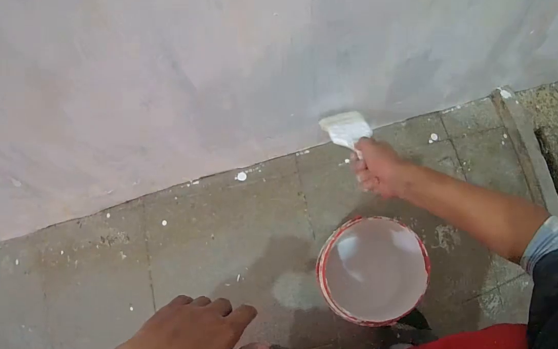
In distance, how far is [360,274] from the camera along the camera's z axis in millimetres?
618

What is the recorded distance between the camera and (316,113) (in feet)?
1.949

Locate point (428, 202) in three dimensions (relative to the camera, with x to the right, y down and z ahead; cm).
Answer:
(19.5, 4.0, 38.2)

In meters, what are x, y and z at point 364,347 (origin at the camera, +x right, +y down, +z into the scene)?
(0.165, 0.357, 0.559)

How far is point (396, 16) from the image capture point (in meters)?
0.383

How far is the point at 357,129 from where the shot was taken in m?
0.554

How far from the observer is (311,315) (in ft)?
1.992

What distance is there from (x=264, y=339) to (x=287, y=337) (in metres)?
0.050

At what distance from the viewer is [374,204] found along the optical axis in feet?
2.261

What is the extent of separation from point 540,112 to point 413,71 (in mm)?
622

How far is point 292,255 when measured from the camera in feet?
2.167

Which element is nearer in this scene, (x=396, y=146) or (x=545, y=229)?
(x=545, y=229)

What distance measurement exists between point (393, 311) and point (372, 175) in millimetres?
327

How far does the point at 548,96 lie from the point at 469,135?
443 millimetres

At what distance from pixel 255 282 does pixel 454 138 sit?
0.596 meters

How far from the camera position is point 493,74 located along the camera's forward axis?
2.048 ft

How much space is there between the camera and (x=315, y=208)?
2.289 feet

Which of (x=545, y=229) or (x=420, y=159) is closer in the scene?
(x=545, y=229)

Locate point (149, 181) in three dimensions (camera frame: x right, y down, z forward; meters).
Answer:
(-0.294, 0.020, 0.676)

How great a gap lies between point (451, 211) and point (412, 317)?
1.092 feet
